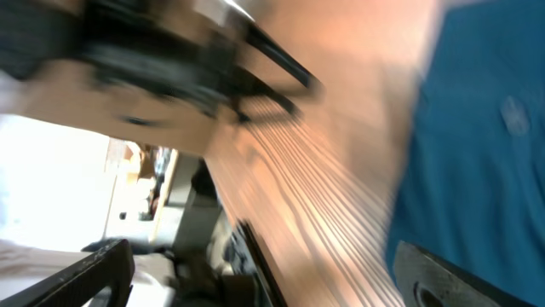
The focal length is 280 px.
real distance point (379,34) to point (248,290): 0.4 m
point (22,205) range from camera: 2.1 m
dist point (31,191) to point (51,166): 0.3 m
